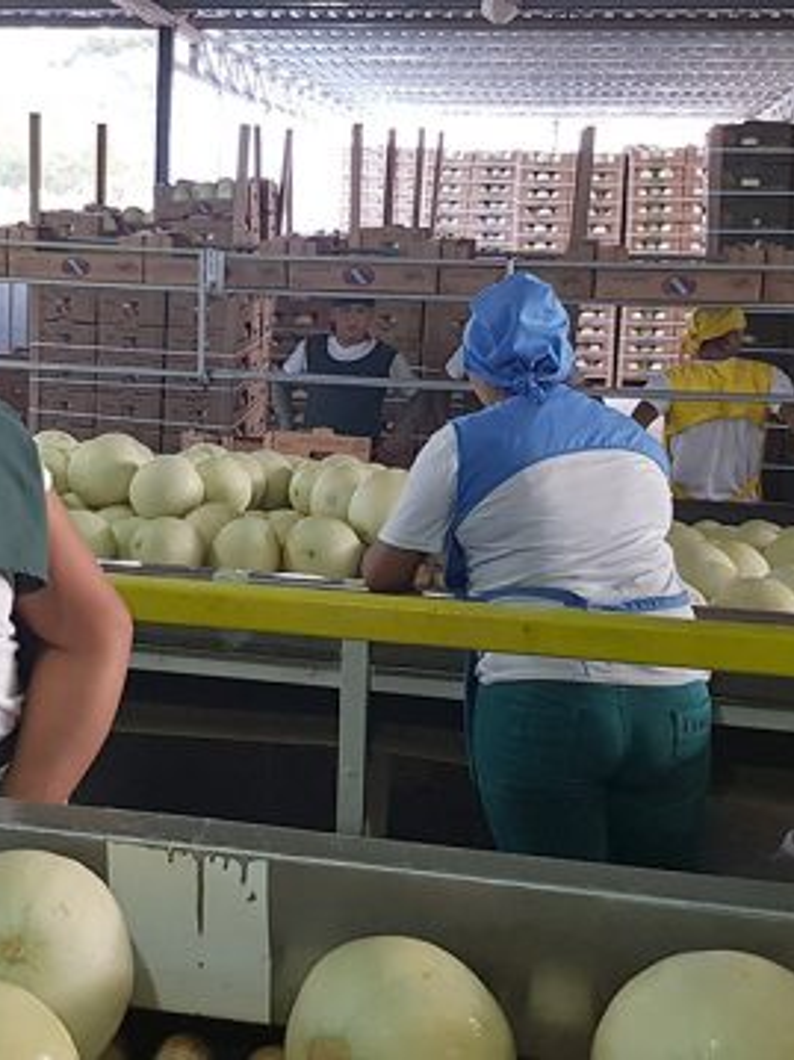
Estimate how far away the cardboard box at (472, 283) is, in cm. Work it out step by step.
Endpoints: (437, 276), (507, 275)
True size ≈ 23.0 cm
Size in the image = √((507 - 437)² + (276 - 275)²) = 70 px
Focal length ≈ 1480 px
Depth = focal length · true size / size in the image = 1480 · 23.0 / 70 = 486.3 cm
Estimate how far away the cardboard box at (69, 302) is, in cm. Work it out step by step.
Endpoints: (33, 303), (98, 307)
True size ≈ 34.7 cm
Size in the image = √((98 - 33)² + (307 - 303)²) = 65 px
Depth = focal length · true size / size in the image = 1480 · 34.7 / 65 = 790.1 cm
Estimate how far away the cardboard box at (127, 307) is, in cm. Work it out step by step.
Endpoints: (96, 308), (167, 310)
True size ≈ 35.9 cm
Size in the image = √((167 - 96)² + (310 - 308)²) = 71 px
Depth = focal length · true size / size in the image = 1480 · 35.9 / 71 = 748.3 cm
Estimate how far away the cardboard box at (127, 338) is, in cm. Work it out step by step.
Endpoints: (96, 335), (166, 339)
True size ≈ 35.7 cm
Size in the image = √((166 - 96)² + (339 - 335)²) = 70 px
Depth = focal length · true size / size in the image = 1480 · 35.7 / 70 = 754.8 cm
